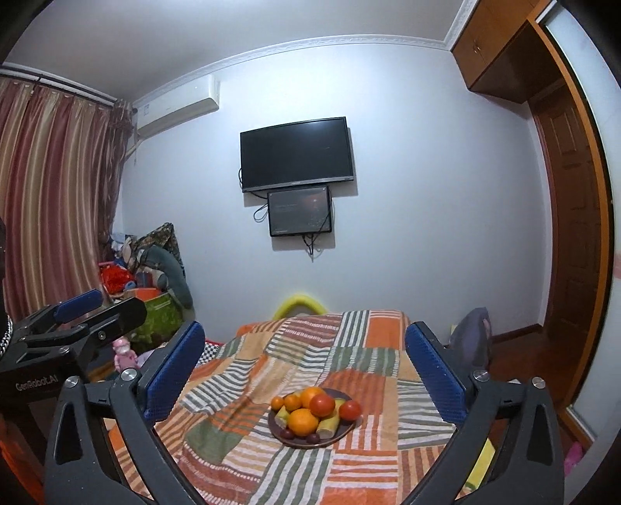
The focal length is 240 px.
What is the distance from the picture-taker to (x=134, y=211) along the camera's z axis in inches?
69.07

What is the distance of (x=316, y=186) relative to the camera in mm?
1420

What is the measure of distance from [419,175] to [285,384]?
1.42 meters

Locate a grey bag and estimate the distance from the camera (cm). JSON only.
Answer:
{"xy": [471, 342], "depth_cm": 115.5}

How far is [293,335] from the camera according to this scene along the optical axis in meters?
0.78

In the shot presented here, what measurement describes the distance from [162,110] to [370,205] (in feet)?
6.01

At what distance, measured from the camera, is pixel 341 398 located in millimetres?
479

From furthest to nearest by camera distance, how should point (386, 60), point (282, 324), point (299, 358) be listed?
point (386, 60) > point (282, 324) > point (299, 358)

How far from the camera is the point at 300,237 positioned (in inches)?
60.83

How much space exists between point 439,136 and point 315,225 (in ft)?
3.53

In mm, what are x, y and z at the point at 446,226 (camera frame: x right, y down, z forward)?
(944, -207, 1372)

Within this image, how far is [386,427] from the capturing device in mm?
360

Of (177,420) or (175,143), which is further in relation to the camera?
(175,143)

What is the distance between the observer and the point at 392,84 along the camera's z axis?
130.0 cm

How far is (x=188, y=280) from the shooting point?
67.87 inches

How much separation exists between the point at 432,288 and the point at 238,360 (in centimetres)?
130.1

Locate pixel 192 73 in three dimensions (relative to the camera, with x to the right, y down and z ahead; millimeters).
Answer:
(-984, -1631, 1484)

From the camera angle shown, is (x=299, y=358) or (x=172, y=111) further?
(x=172, y=111)
